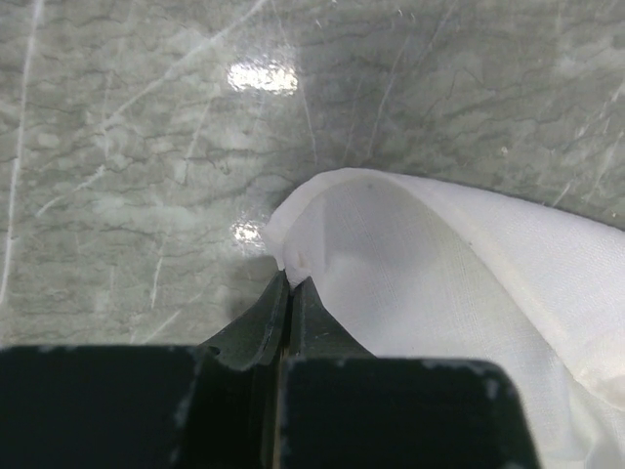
What's the length of the vector from the surface at x=518, y=179 to the surface at x=505, y=121? Give it in meters. Tell me briefly. Answer: 0.03 meters
What's the depth to the surface at x=145, y=322? Give it in meters. Tell me briefly. Answer: It's 0.21 meters away.
Next: the surface at x=193, y=239 or the surface at x=505, y=121, which is closer to the camera? Tell me briefly. Answer: The surface at x=505, y=121 is closer.
depth of the surface at x=453, y=292
Give it in meters. Tell me briefly. Answer: Close to 0.19 meters.
Relative to the camera, is the surface at x=518, y=179 farther off than the surface at x=296, y=284? Answer: Yes
how far between the surface at x=453, y=292 and the surface at x=296, y=284
Give it in meters. Tell me briefly. Answer: Looks like 0.10 meters.
